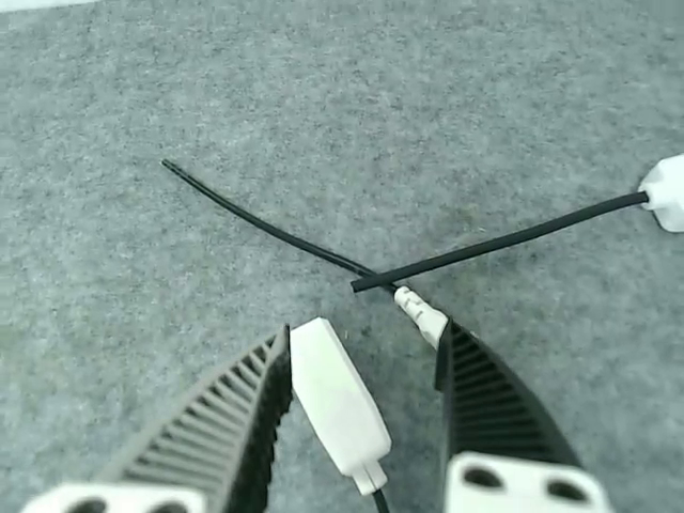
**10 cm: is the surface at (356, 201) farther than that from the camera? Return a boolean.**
True

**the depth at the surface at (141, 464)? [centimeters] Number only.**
8.1

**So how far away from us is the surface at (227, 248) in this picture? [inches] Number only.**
8.5

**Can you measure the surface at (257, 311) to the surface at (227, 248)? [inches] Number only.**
1.3

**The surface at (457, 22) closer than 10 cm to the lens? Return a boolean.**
False

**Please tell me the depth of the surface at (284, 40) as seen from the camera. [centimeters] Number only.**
27.7

